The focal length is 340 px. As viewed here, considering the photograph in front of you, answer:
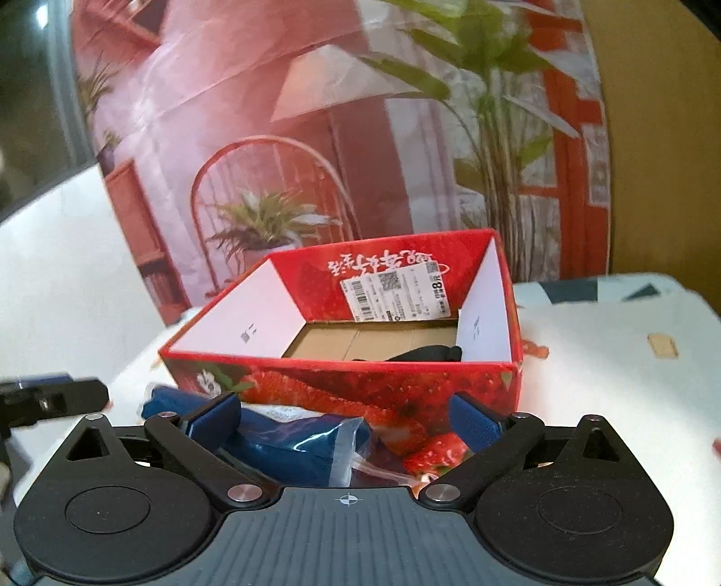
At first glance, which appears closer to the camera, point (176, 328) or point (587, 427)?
point (587, 427)

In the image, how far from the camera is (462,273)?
37.5 cm

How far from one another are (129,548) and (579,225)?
0.673 m

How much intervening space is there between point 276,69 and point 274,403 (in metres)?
0.594

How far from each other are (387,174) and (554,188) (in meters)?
0.307

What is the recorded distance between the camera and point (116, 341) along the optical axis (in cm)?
107.1

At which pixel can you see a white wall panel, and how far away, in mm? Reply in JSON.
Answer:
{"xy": [58, 280], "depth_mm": 876}

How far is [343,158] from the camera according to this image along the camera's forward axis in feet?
1.898

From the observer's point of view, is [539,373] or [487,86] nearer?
[539,373]

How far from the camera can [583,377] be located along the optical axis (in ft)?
0.927

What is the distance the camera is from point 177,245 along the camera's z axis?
0.815m

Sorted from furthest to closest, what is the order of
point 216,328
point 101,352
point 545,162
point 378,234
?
point 101,352 → point 378,234 → point 545,162 → point 216,328

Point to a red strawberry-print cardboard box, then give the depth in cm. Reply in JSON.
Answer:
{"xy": [360, 383], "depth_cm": 20.8}

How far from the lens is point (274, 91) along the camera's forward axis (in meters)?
0.531

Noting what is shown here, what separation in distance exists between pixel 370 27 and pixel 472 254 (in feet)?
1.440

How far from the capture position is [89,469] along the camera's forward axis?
50 millimetres

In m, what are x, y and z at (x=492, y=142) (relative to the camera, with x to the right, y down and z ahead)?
(0.249, -0.292, 0.477)

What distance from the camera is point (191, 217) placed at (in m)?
0.753

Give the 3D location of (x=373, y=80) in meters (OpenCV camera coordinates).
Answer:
(0.048, -0.404, 0.478)
